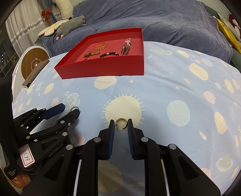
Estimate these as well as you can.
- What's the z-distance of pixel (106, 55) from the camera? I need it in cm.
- Approximately 26.8cm
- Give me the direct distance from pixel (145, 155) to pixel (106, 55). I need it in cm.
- Approximately 27.9cm
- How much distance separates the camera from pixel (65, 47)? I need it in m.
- Approximately 0.793m
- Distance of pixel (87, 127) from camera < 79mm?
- No
